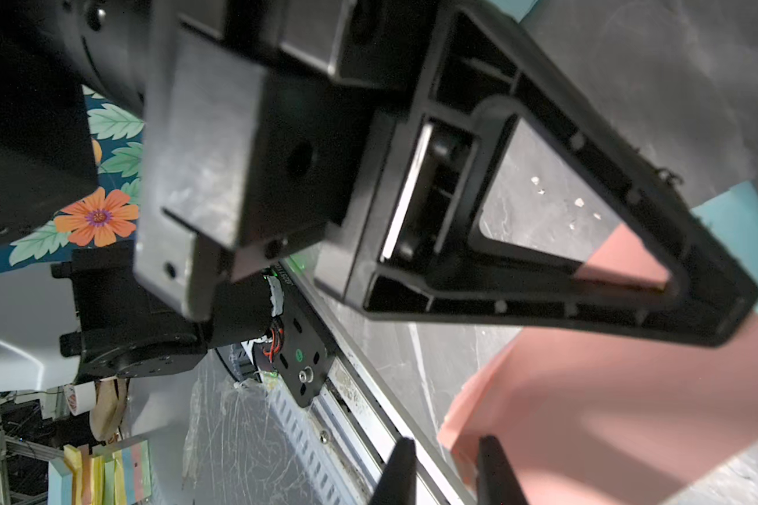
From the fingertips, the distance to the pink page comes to 44 mm.
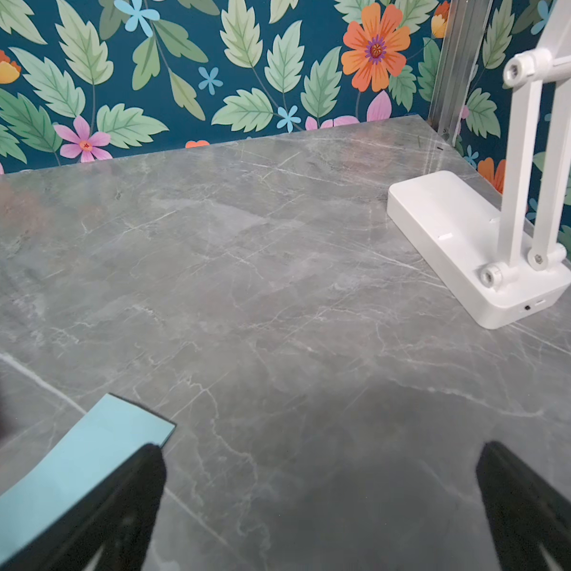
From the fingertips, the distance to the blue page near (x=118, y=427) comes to 141 mm.
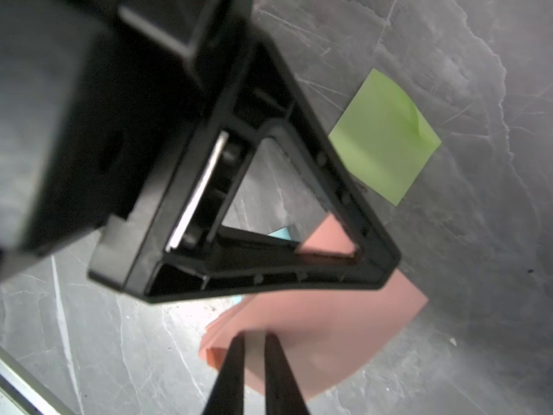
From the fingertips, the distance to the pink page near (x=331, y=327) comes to 33 mm.
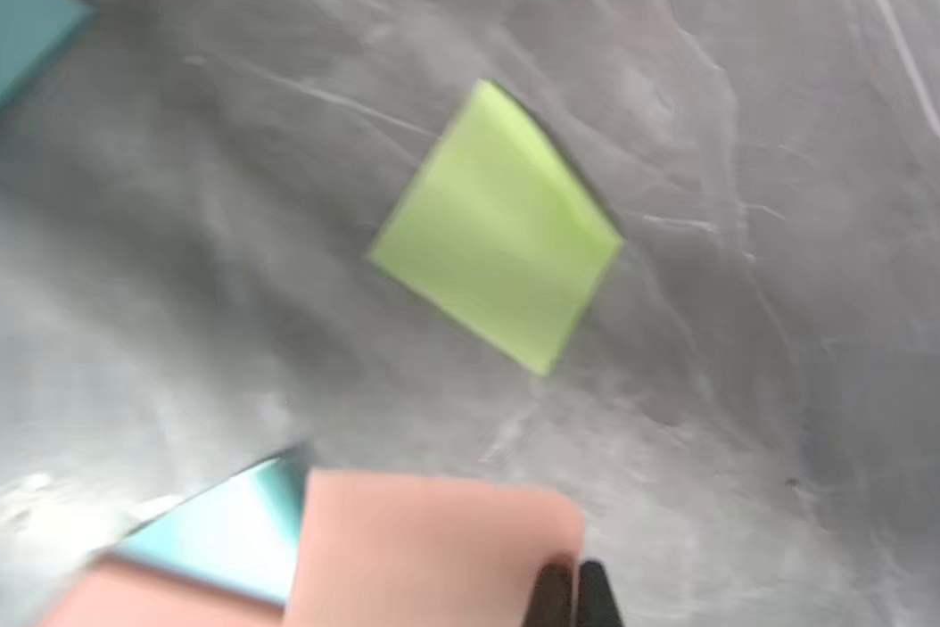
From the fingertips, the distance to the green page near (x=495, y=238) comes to 138 mm.
